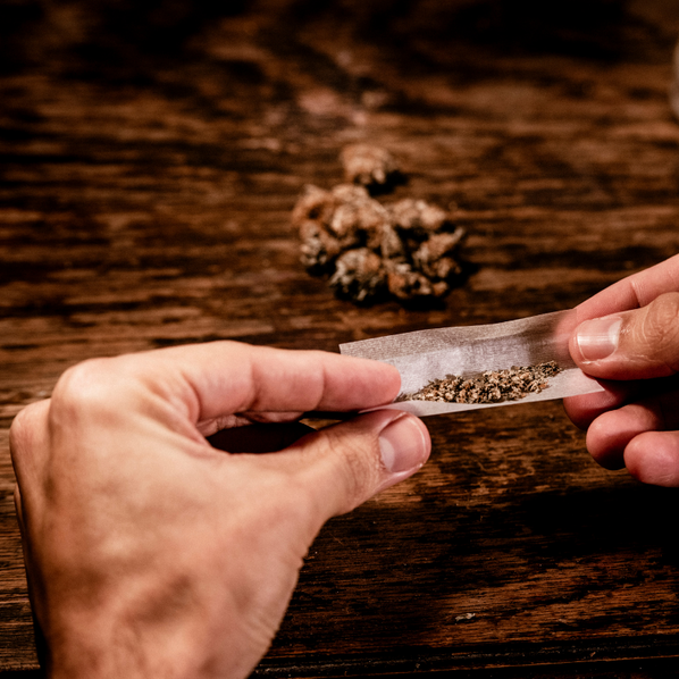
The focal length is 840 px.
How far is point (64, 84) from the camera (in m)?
0.344
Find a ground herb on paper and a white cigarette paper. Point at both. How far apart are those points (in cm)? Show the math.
Ground herb on paper: at (489, 385), depth ≈ 23.3 cm
White cigarette paper: at (479, 358), depth ≈ 23.7 cm
Gap in the image plane ≈ 0.8 cm
Depth gap = 23.7 − 23.3 = 0.4 cm
Distance = √(gap in the image plane² + depth gap²) = √(0.8² + 0.4²) = 0.9 cm
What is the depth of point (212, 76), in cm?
34.8
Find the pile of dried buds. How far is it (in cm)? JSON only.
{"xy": [376, 235], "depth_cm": 28.1}
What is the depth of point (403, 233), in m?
0.283
